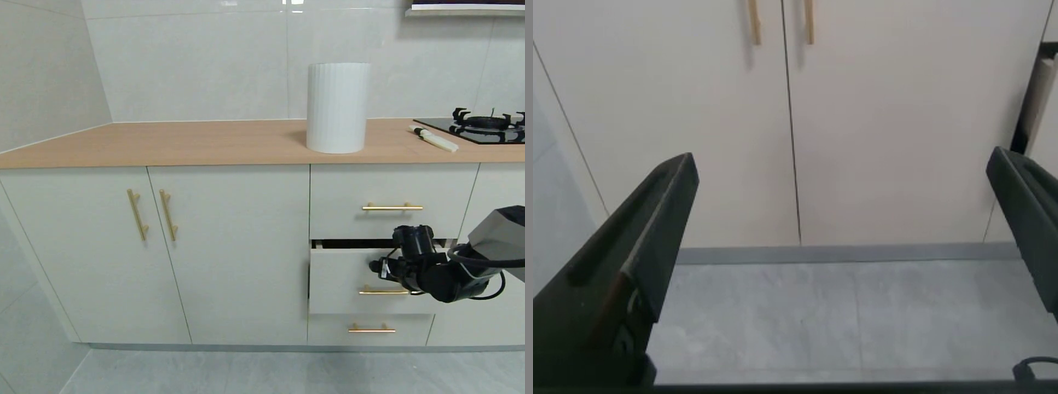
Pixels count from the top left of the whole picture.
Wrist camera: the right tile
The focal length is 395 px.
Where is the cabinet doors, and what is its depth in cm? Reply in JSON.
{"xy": [780, 92], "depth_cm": 68.3}
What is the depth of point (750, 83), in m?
0.67
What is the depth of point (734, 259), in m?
1.00
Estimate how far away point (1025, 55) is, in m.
0.65
